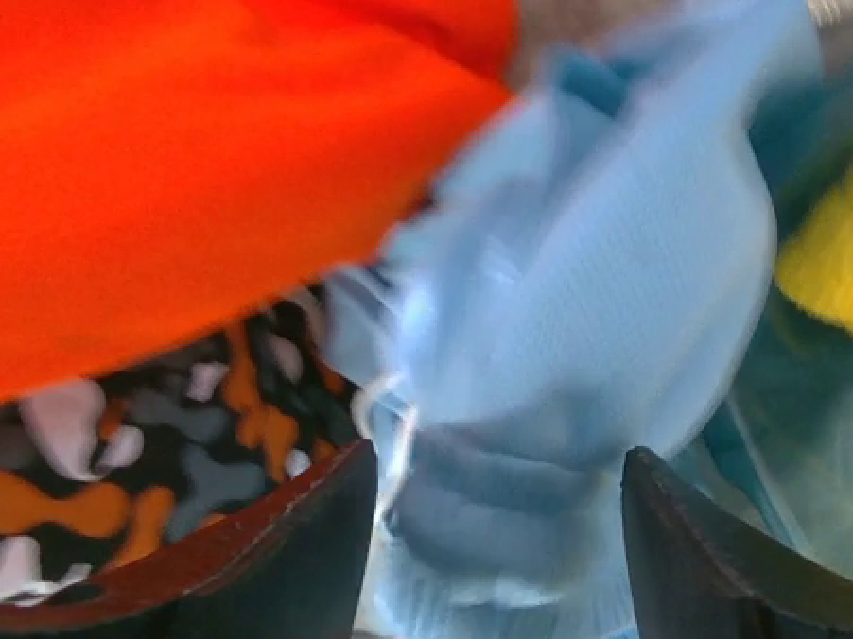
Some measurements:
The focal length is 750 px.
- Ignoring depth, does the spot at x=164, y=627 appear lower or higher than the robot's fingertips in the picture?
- Lower
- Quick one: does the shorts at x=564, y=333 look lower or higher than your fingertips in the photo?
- Higher
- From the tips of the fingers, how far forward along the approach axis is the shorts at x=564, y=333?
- 2.2 cm
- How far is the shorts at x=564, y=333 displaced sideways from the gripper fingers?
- Right 1.4 cm
